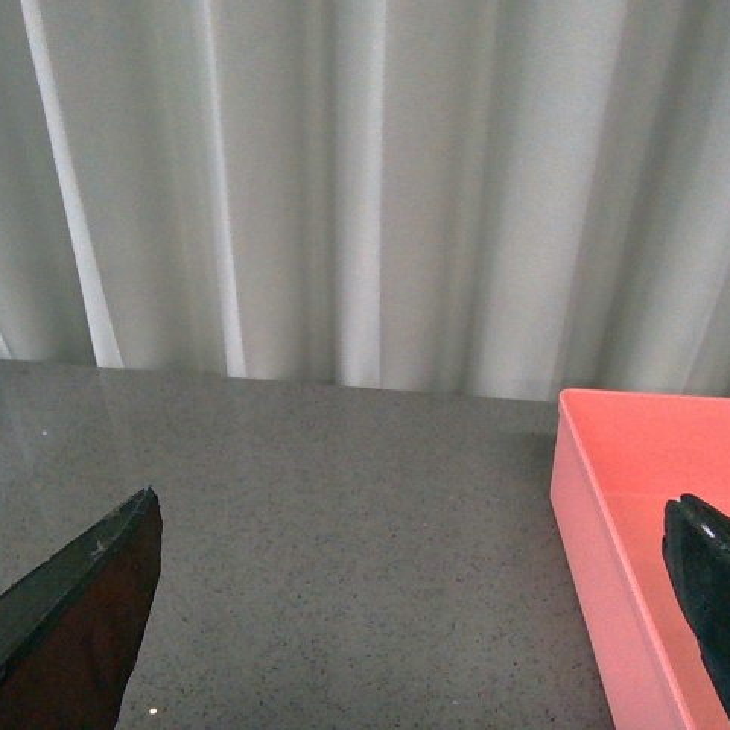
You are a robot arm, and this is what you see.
The straight-line distance between the gripper tips and the salmon-pink bin at pixel (595, 533) is 13.7in.
